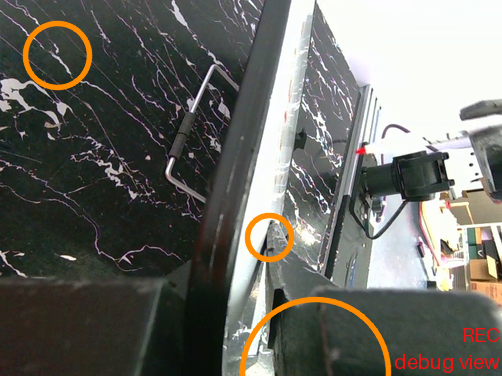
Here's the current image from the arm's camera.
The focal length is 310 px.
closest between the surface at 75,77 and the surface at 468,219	the surface at 75,77
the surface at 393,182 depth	22.5 inches
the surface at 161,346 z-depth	1.8 inches
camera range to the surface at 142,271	9.7 inches
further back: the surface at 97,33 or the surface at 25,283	the surface at 97,33
